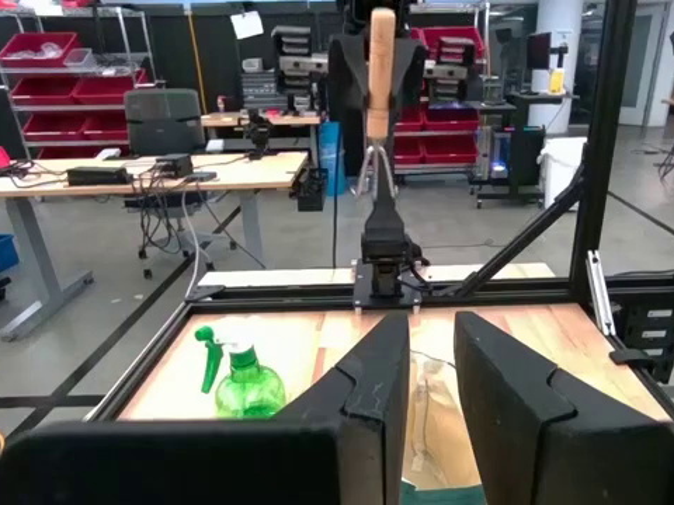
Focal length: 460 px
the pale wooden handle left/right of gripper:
left
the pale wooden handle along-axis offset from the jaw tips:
27cm
